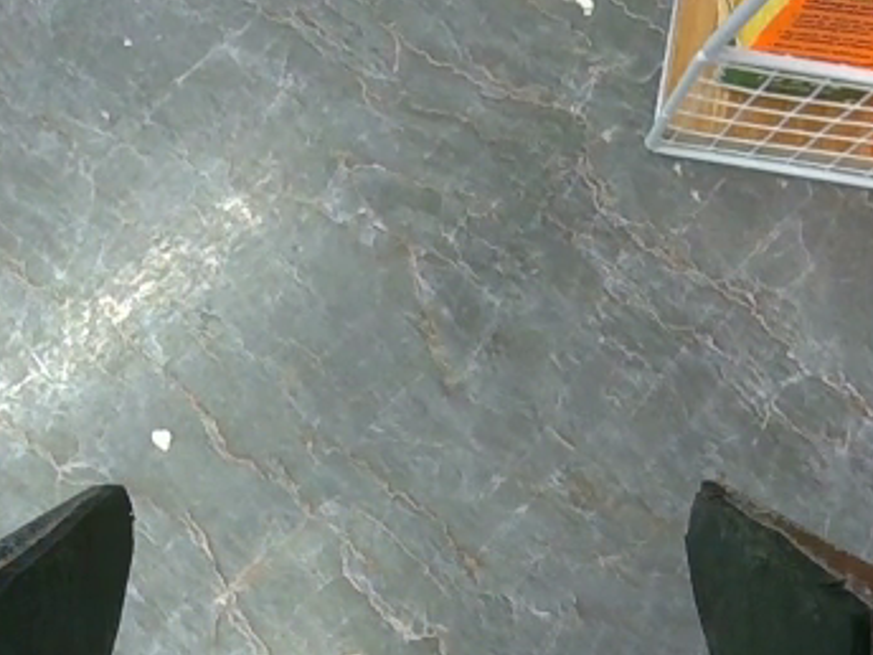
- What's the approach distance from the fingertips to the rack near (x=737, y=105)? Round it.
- Approx. 6 in.
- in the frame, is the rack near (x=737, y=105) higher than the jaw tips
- Yes.
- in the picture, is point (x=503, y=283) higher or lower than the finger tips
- Higher.
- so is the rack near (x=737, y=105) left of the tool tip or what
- No.
